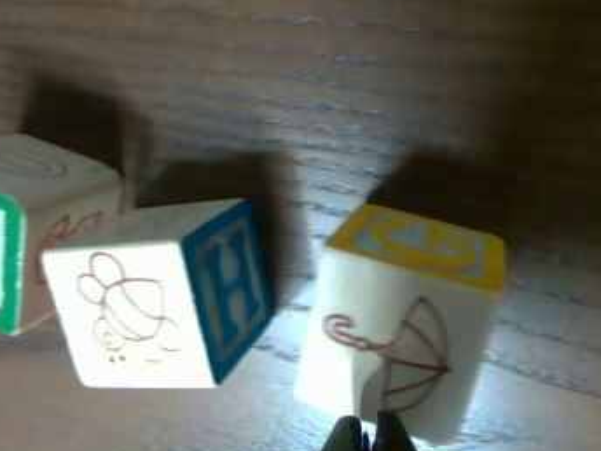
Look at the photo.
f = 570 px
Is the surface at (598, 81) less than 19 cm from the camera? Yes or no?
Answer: Yes
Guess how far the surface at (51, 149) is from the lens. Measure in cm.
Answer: 13.6 cm
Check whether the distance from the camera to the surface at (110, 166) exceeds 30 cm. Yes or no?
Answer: No
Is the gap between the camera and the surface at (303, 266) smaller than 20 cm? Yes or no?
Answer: Yes
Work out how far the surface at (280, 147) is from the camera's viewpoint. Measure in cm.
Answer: 12.1 cm
